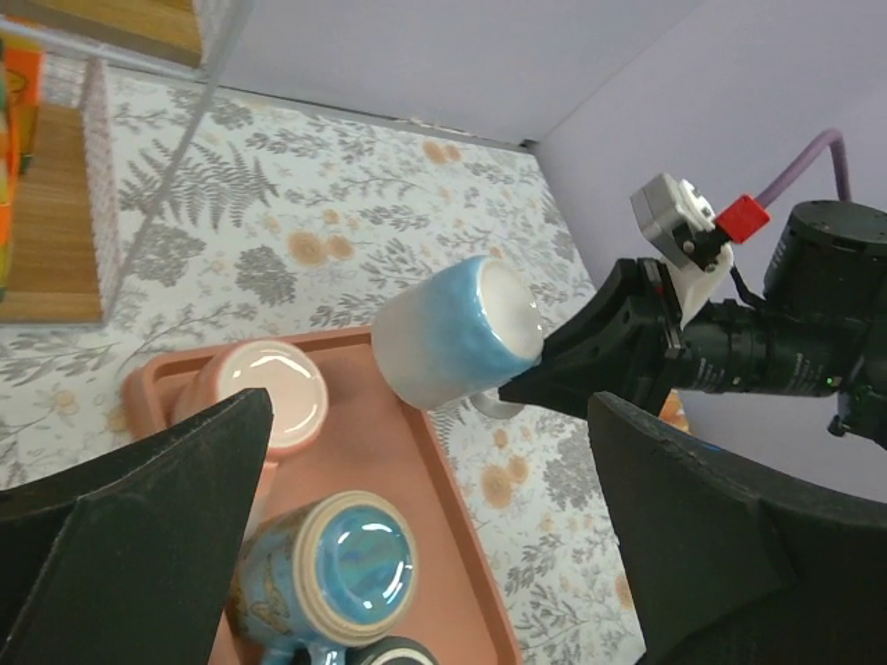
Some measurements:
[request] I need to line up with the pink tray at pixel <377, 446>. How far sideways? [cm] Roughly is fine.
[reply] Roughly 5 cm to the left for the pink tray at pixel <377, 446>.
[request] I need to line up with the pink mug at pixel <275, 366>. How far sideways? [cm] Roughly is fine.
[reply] Roughly 10 cm to the left for the pink mug at pixel <275, 366>.
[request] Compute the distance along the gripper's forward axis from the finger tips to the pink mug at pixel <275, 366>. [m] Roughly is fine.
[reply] 0.13 m.
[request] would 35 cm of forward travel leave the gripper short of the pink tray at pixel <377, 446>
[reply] no
